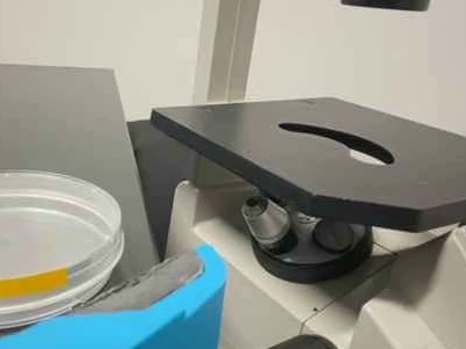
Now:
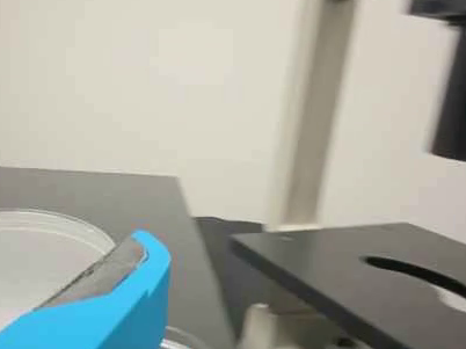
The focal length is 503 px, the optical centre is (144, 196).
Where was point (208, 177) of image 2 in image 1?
[152, 79]
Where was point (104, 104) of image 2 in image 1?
[38, 0]
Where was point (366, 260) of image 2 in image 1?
[284, 127]
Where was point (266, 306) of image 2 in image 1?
[189, 183]
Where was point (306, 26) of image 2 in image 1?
out of view
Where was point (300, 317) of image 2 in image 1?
[223, 191]
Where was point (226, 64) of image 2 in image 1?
out of view
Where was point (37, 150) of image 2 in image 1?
out of view
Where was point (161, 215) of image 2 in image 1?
[88, 100]
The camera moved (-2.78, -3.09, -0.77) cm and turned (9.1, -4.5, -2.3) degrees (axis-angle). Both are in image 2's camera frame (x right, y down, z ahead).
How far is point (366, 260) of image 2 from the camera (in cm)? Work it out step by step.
Match in image 1: (284, 127)
Lens distortion: small
Corrected for the turn = (284, 127) rotated by (-9.1, 4.5, 2.3) degrees = (327, 213)
Shift in y = 213 - 260 = -47 px
Pixels from centre = 213 - 196 = 17 px
Depth = (focal length × move down - pixels from centre × move ahead) / shift = (503 × (-3.09) - 17 × (-0.77)) / (-47) = (-1554.27 - (-13.09)) / (-47) = -1541.18 / (-47) = 32.8 cm
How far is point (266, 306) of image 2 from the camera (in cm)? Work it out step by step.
Match in image 1: (189, 183)
Lens distortion: small
Corrected for the turn = (189, 183) rotated by (-9.1, 4.5, 2.3) degrees = (229, 266)
Shift in y = 266 - 306 = -40 px
Pixels from centre = 266 - 196 = 70 px
Depth = (focal length × move down - pixels from centre × move ahead) / shift = (503 × (-3.09) - 70 × (-0.77)) / (-40) = (-1554.27 - (-53.9)) / (-40) = -1500.37 / (-40) = 37.5 cm
